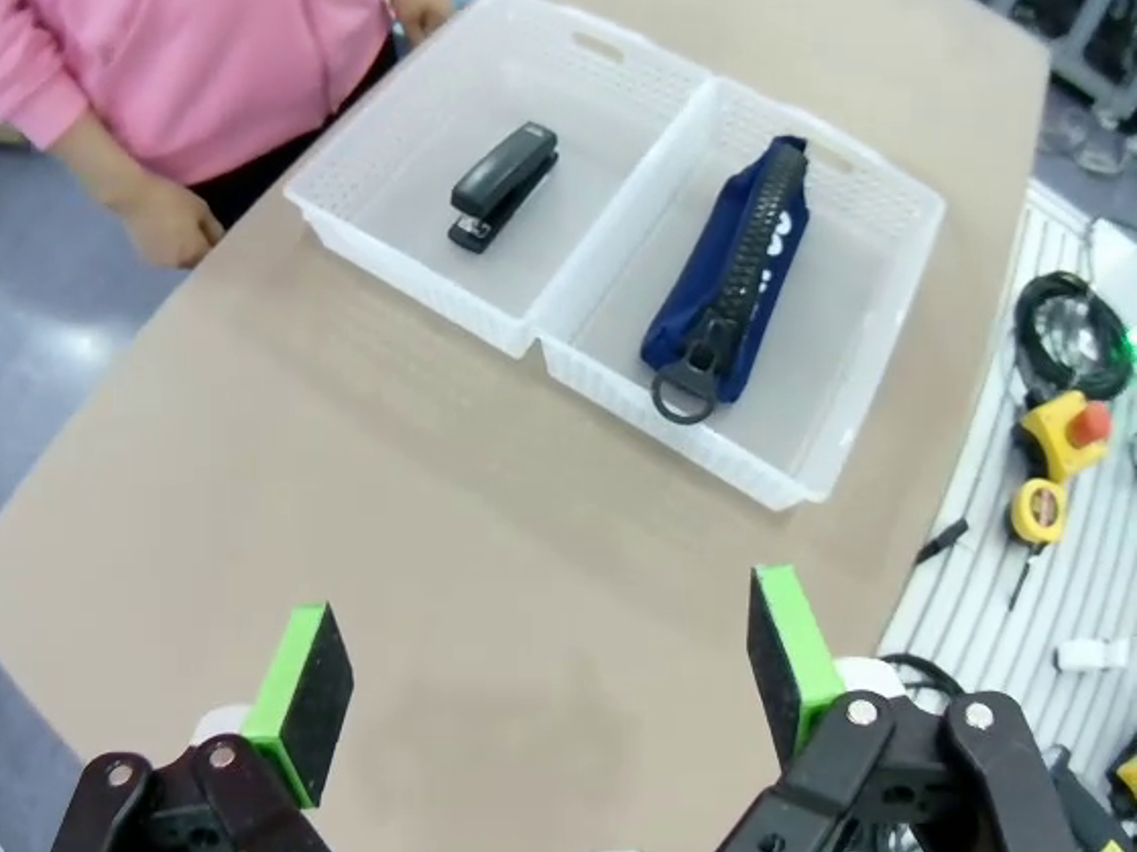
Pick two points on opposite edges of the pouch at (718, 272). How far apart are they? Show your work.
Real size ≈ 7.5 cm
Endpoints: (685, 260), (777, 295)
Size in the image = √((777 − 685)² + (295 − 260)²) = 98 px
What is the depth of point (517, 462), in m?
0.505
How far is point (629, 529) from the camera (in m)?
0.483
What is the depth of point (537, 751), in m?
0.428
